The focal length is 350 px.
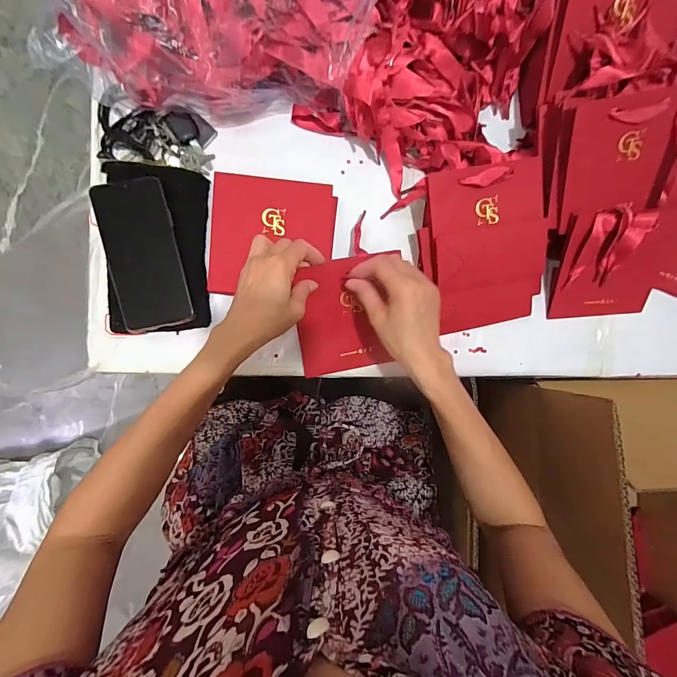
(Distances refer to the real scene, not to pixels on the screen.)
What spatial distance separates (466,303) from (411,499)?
268 millimetres

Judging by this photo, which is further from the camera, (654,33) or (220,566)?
(654,33)

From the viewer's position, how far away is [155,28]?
14.55 inches

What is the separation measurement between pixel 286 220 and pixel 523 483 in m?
0.397

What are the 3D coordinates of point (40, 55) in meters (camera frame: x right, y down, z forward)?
(-0.323, -0.307, 0.383)

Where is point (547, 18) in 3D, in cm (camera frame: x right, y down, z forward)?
(24.4, -37.3, 41.3)

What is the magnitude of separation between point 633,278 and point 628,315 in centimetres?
5.4

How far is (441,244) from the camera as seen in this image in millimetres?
425

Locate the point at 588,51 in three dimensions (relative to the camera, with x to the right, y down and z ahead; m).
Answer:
(0.288, -0.331, 0.408)

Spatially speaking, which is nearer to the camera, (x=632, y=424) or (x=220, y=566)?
(x=220, y=566)

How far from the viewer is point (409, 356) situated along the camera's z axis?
0.355 meters

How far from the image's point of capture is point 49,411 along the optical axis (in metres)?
1.169

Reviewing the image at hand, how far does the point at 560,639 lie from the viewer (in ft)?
0.807

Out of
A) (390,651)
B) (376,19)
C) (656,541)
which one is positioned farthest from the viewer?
(656,541)

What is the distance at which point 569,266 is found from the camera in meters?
0.451

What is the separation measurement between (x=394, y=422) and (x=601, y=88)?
483 mm

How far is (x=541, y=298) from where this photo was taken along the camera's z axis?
1.579ft

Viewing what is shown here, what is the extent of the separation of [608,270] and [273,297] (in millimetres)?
425

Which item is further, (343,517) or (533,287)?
(533,287)

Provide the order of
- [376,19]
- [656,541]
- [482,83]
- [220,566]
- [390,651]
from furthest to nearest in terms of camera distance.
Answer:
[656,541], [482,83], [376,19], [220,566], [390,651]

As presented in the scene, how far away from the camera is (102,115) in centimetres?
42.1

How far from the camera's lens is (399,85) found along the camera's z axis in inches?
15.90

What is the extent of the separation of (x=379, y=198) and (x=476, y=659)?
0.449 meters
